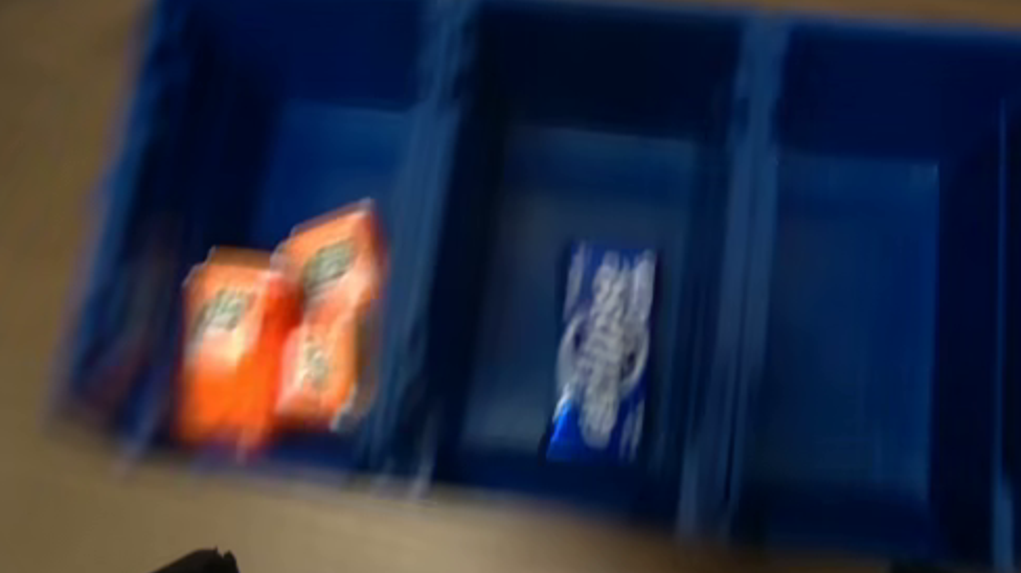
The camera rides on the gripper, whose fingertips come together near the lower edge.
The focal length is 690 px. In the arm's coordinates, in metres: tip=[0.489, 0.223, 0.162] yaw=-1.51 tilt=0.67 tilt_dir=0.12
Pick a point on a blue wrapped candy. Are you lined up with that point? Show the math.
Blue wrapped candy: at (605, 352)
Where the gripper would land if lowered straight down: (586, 508)
Offset right in the image ≈ 0.005 m
Offset up in the image ≈ 0.054 m
Image right, in the arm's axes = (cos(yaw), sin(yaw)) = (cos(-1.51), sin(-1.51)) = (0.061, -0.998)
Image up, in the arm's axes = (-sin(yaw), cos(yaw)) = (0.998, 0.061)
Move = offset right * image right + offset up * image up = 0.005 * (0.061, -0.998) + 0.054 * (0.998, 0.061) = (0.054, -0.002) m
New position = tip + move = (0.489, 0.223) + (0.054, -0.002) = (0.543, 0.221) m
Distance to move = sqrt(0.054^2 + (-0.002)^2) = 0.054 m
Lined up (within 0.02 m)? 0.054 >= 0.02, so no
